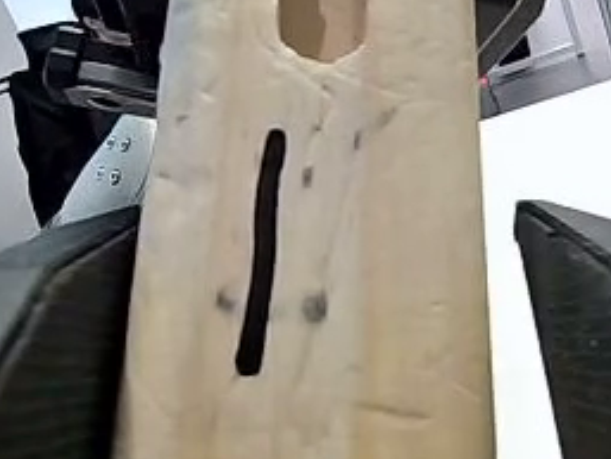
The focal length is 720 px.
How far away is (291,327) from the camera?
0.253 feet

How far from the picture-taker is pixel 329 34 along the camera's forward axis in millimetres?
92

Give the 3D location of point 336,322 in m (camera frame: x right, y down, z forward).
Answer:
(0.003, 0.010, 0.077)

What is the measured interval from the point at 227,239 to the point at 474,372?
0.030 meters

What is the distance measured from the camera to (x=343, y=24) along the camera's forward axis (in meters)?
0.092

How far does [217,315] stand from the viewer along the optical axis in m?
0.078

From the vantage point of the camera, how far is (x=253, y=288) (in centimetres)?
7.8

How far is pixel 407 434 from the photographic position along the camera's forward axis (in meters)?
0.075

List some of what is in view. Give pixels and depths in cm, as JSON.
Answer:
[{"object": "slotted leg", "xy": [322, 291], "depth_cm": 7.8}]

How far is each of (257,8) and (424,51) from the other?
22 millimetres

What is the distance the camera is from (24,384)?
6.3 centimetres

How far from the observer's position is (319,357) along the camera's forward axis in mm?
76

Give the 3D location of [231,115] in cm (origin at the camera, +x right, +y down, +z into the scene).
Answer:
(-0.9, -1.4, 8.5)
